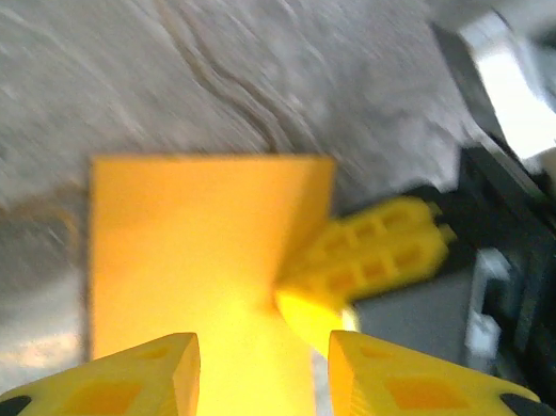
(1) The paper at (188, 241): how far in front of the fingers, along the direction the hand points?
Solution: roughly 0.043 m
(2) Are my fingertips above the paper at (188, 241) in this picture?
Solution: no
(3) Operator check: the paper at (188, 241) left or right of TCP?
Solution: left
